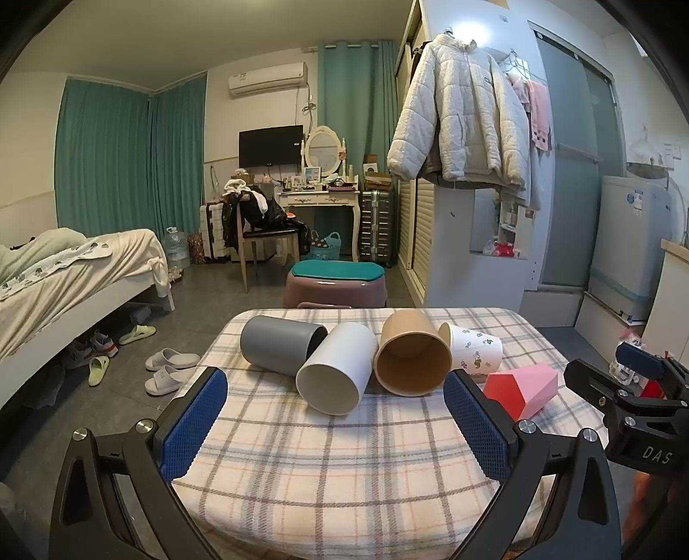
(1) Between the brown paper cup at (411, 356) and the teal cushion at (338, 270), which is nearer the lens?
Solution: brown paper cup
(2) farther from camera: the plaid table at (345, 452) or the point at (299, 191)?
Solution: point at (299, 191)
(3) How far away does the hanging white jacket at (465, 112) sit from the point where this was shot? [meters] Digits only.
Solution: 0.819
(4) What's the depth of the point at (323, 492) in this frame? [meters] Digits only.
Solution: 0.182
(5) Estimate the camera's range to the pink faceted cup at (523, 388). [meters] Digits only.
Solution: 0.202
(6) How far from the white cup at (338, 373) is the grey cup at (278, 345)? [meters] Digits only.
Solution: 0.095
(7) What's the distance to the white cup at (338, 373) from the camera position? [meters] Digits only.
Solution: 0.246
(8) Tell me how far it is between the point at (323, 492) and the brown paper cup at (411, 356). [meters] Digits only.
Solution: 0.224
